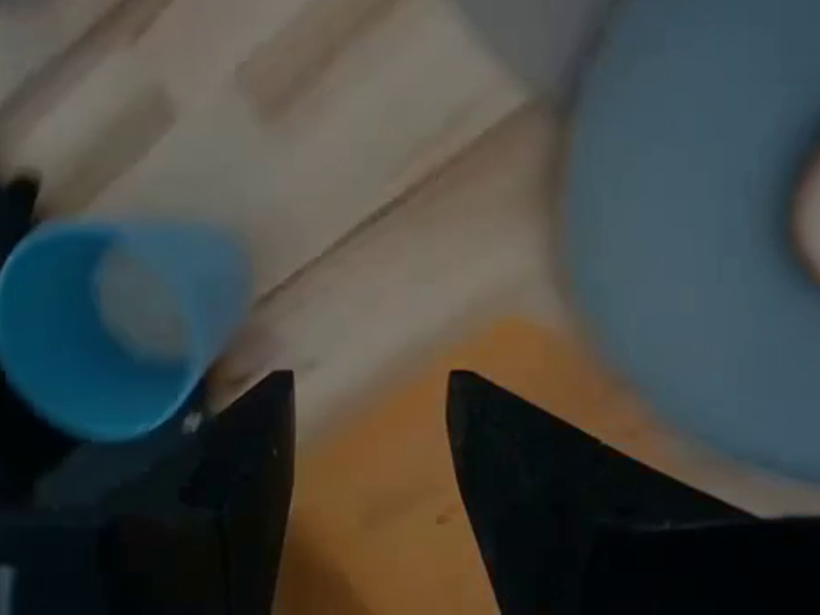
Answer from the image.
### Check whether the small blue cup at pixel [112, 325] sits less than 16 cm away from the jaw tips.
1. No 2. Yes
1

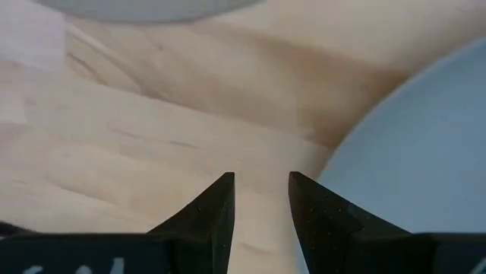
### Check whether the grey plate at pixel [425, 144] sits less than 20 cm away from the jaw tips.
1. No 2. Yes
2

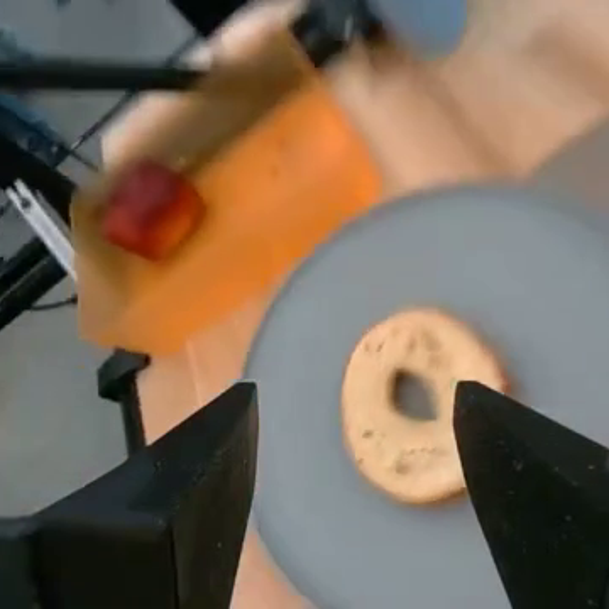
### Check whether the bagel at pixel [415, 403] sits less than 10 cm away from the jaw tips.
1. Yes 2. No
2

